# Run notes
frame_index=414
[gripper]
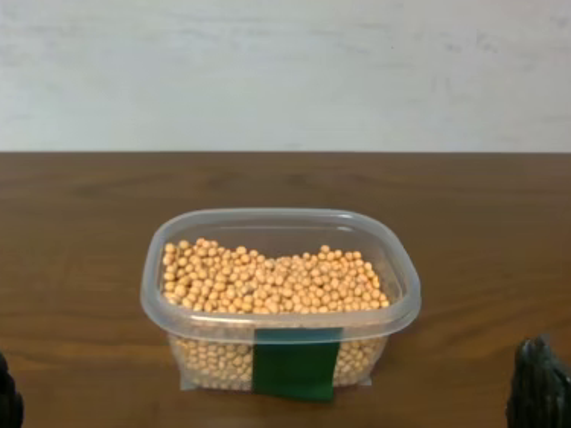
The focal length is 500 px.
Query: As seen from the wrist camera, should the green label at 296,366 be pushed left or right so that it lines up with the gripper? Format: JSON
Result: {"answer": "left"}
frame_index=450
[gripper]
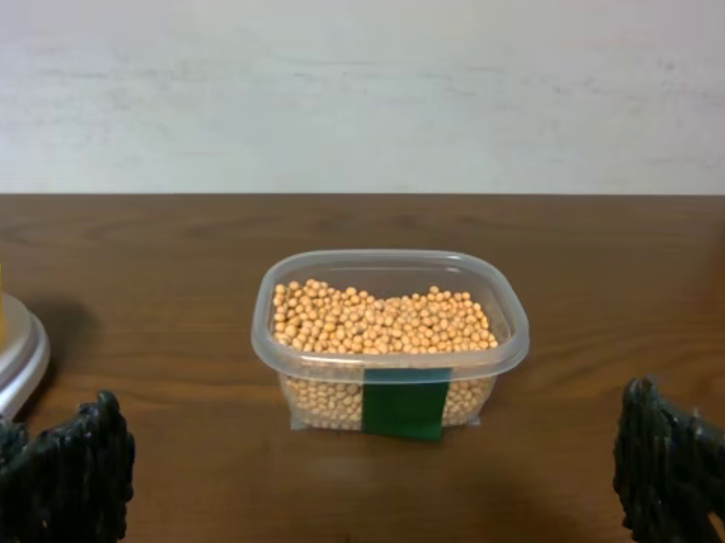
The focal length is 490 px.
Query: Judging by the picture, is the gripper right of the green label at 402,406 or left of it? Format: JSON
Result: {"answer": "left"}
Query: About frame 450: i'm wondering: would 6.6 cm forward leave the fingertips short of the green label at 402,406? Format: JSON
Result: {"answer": true}
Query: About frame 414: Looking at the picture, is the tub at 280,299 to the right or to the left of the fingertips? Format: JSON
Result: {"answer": "right"}
